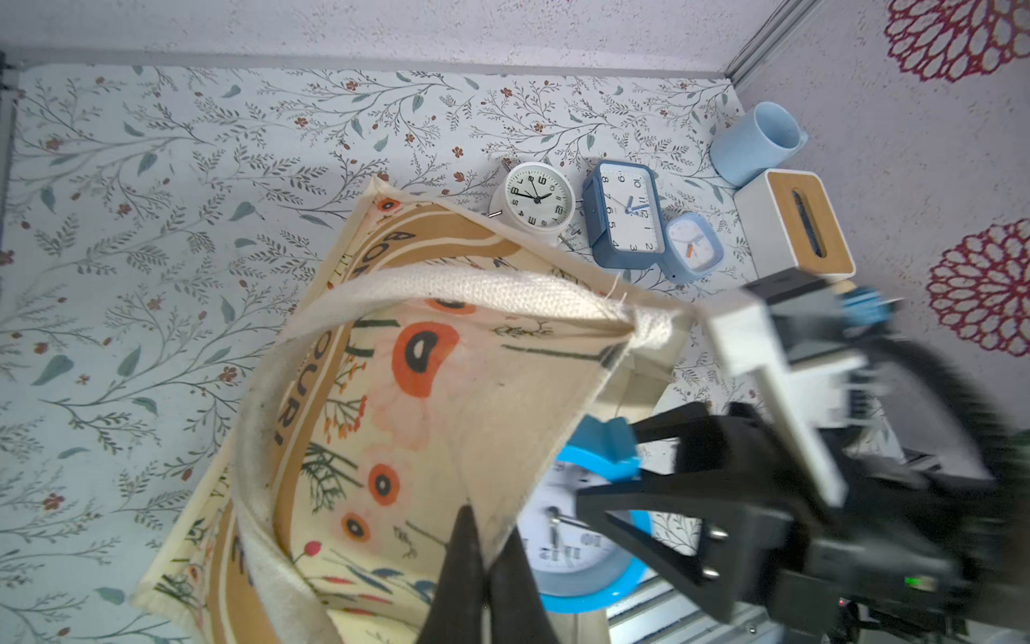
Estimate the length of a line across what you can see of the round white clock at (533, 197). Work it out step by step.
Physical size: about 9.7 cm
Endpoints: (505, 180), (570, 219)
Apparent size = sqrt((570 - 505)^2 + (219 - 180)^2) = 76 px
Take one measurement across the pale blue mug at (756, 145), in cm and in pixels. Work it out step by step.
Physical size: about 8.9 cm
Endpoints: (738, 121), (772, 167)
Apparent size = sqrt((772 - 738)^2 + (167 - 121)^2) = 57 px
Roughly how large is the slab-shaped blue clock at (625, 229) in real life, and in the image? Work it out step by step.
Physical size: about 15.2 cm
Endpoints: (613, 161), (632, 268)
Apparent size = sqrt((632 - 613)^2 + (268 - 161)^2) = 109 px
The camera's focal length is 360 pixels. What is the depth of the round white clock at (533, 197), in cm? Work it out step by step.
Depth = focal length * physical size / apparent size = 360 * 9.7 / 76 = 45.9 cm
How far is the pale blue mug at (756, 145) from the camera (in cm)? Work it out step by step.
Depth = focal length * physical size / apparent size = 360 * 8.9 / 57 = 56.2 cm
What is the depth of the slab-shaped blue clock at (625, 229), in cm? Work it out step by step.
Depth = focal length * physical size / apparent size = 360 * 15.2 / 109 = 50.2 cm
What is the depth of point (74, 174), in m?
0.391
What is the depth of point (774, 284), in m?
0.158
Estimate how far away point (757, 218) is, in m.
0.596
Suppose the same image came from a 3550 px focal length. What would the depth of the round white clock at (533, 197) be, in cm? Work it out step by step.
Depth = focal length * physical size / apparent size = 3550 * 9.7 / 76 = 453.1 cm
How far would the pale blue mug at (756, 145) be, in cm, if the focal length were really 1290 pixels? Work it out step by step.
Depth = focal length * physical size / apparent size = 1290 * 8.9 / 57 = 201.4 cm
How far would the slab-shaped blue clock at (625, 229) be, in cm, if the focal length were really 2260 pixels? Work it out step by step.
Depth = focal length * physical size / apparent size = 2260 * 15.2 / 109 = 315.2 cm
